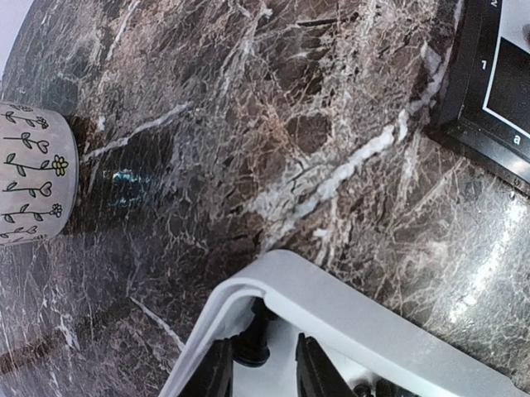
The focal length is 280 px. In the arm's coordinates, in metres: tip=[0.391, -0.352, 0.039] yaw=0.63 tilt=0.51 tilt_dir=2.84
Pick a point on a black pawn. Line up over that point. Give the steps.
Black pawn: pixel (249, 342)
Going straight down, the gripper lands at: (278, 329)
Error right in the image ~ -0.008 m
Error up in the image ~ -0.003 m
Image right, in the arm's axes = (cos(yaw), sin(yaw)) = (cos(0.63), sin(0.63)) = (0.808, 0.589)
Image up, in the arm's axes = (-sin(yaw), cos(yaw)) = (-0.589, 0.808)
Move = error right * image right + error up * image up = -0.008 * (0.808, 0.589) + (-0.003) * (-0.589, 0.808) = (-0.005, -0.007) m
Target = tip + move = (0.391, -0.352) + (-0.005, -0.007) = (0.386, -0.359) m
Length of the move = sqrt((-0.005)**2 + (-0.007)**2) = 0.009 m
Lined up already (within 0.02 m)? 0.009 < 0.02, so yes
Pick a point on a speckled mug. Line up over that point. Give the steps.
Speckled mug: pixel (39, 160)
Going straight down, the gripper lands at: (278, 329)
Error right in the image ~ -0.117 m
Error up in the image ~ 0.075 m
Image right, in the arm's axes = (cos(yaw), sin(yaw)) = (cos(0.63), sin(0.63)) = (0.808, 0.589)
Image up, in the arm's axes = (-sin(yaw), cos(yaw)) = (-0.589, 0.808)
Move = error right * image right + error up * image up = -0.117 * (0.808, 0.589) + 0.075 * (-0.589, 0.808) = (-0.139, -0.008) m
Target = tip + move = (0.391, -0.352) + (-0.139, -0.008) = (0.252, -0.360) m
Length of the move = sqrt((-0.139)**2 + (-0.008)**2) = 0.139 m
Lined up already (within 0.02 m)? 0.139 >= 0.02, so no
